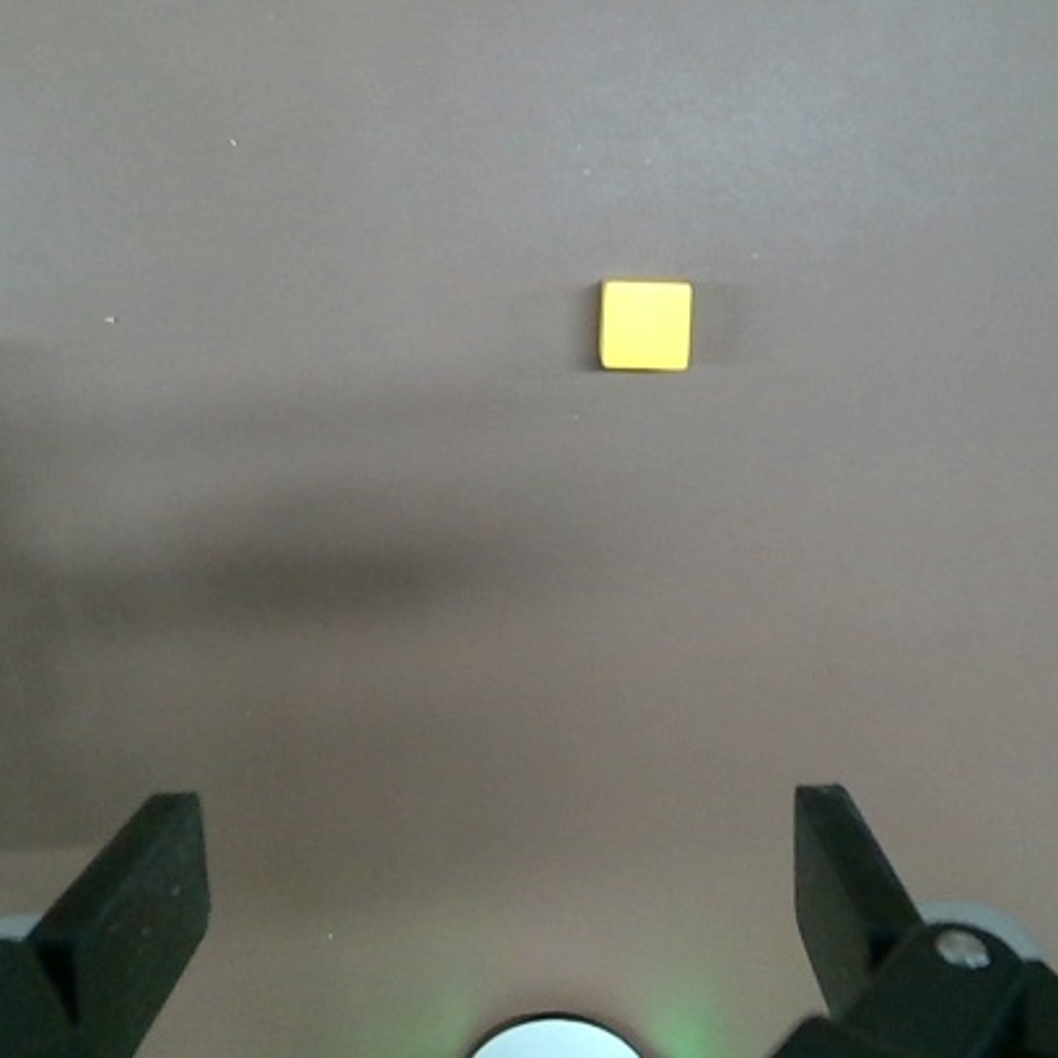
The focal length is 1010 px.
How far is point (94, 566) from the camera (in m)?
0.663
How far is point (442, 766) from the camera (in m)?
0.688
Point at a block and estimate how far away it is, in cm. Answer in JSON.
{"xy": [644, 312], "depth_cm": 59.1}
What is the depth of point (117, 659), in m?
0.675
